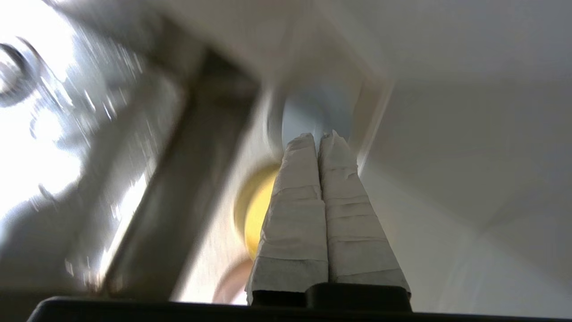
**Can you tell how far the point at (261,167) is from the camera (meters)? A rough figure will do.**
0.42 m

**what depth is the point at (273,151) at
(in meters) A rough figure will do.**
0.41 m

**Estimate depth: the point at (281,120). (in meters) A rough figure will do.**
0.40 m

**Find the depth of the point at (43,291). (in meters) A rough figure will do.**
0.45 m

**What's the straight distance from the point at (43,291) over to the point at (261,167) (meters)? A rough figure will do.**
0.39 m

